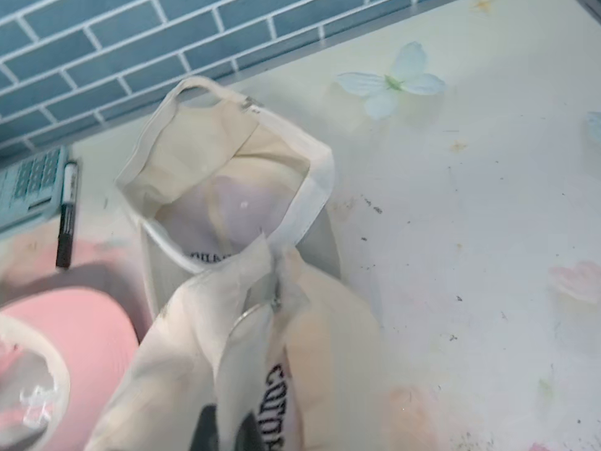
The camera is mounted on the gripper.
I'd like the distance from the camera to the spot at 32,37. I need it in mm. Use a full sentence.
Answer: In this image, the depth of the spot at 32,37 is roughly 451 millimeters.
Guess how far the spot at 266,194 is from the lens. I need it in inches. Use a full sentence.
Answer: Relative to the camera, the spot at 266,194 sits at a depth of 18.7 inches.
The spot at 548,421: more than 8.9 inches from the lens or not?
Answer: Yes.
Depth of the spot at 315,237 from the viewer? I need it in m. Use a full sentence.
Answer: The distance from the camera to the spot at 315,237 is 0.444 meters.
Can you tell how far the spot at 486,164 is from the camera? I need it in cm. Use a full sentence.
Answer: Along the camera's viewing axis, the spot at 486,164 is 45.7 centimeters out.
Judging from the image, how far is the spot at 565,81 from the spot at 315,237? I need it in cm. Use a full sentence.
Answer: From the spot at 565,81 to the spot at 315,237 it is 30.4 centimeters.
